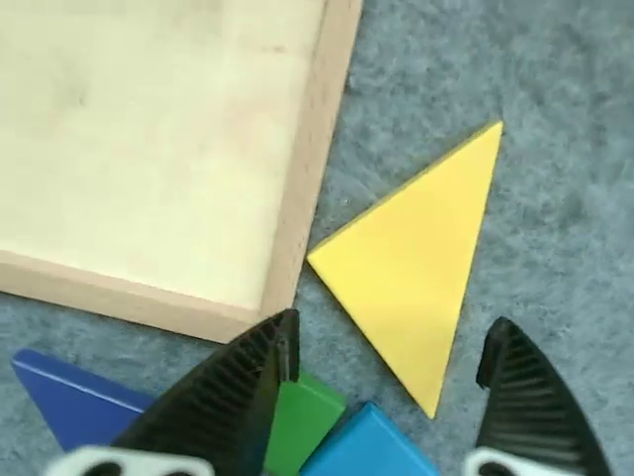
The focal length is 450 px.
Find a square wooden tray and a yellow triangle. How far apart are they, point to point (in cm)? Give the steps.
Square wooden tray: pixel (306, 189), depth ≈ 12.8 cm
Yellow triangle: pixel (416, 258), depth ≈ 13.3 cm
Gap across the image ≈ 3.8 cm
Depth gap = 13.3 - 12.8 = 0.5 cm
Straight-line distance = √(gap across the image² + depth gap²) = √(3.8² + 0.5²) = 3.8 cm
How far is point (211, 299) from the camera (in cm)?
14.4
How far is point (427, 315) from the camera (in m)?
0.137
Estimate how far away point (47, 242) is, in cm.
14.1
